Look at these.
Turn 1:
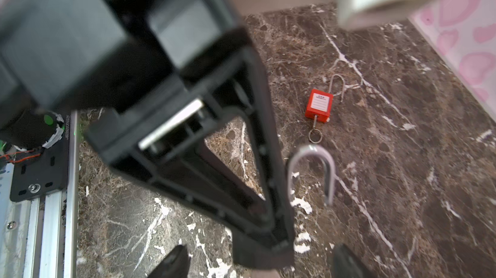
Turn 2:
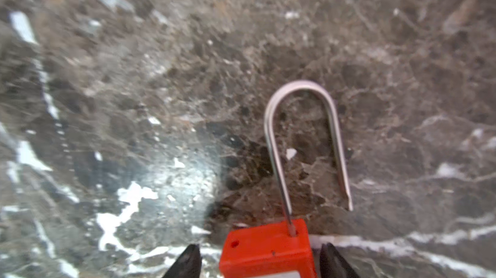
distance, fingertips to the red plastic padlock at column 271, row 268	0.6 inches
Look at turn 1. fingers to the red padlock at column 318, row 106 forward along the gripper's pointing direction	10.6 inches
